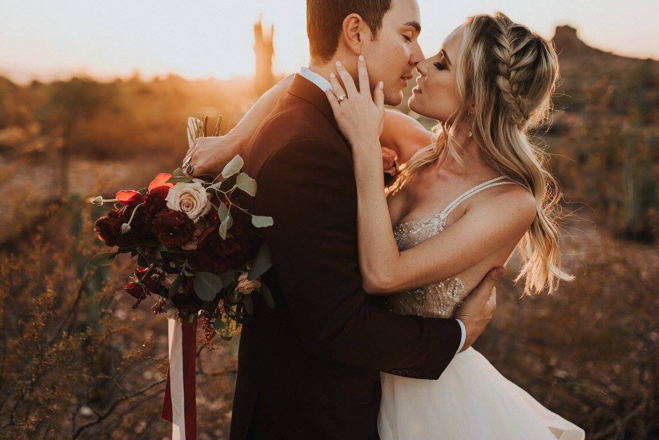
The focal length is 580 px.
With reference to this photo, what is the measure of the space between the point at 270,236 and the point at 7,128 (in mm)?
15033

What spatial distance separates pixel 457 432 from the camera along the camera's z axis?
89.6 inches

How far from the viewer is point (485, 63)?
103 inches

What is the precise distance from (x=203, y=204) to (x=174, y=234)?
14 centimetres

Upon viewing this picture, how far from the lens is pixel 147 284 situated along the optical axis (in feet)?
6.72

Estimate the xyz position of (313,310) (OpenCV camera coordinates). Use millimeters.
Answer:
(-53, 298, 1904)

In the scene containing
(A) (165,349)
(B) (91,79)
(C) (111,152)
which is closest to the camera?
(A) (165,349)

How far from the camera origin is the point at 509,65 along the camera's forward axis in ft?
8.57

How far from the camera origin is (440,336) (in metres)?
2.16

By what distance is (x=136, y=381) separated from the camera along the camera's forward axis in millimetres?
5226

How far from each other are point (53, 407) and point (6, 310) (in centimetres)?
152

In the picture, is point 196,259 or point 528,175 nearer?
point 196,259

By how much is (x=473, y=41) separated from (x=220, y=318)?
1.66m

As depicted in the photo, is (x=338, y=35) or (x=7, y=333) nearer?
(x=338, y=35)

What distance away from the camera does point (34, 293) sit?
405 cm

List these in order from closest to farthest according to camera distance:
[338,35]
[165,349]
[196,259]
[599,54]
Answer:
[196,259] < [338,35] < [165,349] < [599,54]

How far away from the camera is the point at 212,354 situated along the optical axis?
19.3 ft

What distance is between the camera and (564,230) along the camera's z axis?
1026cm

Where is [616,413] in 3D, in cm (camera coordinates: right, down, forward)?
(228, 154, 455)

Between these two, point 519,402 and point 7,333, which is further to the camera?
point 7,333

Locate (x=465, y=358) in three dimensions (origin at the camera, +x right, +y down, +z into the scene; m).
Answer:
(0.60, 0.61, 2.51)

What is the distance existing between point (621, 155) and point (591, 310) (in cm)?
321

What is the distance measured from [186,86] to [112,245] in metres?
33.2
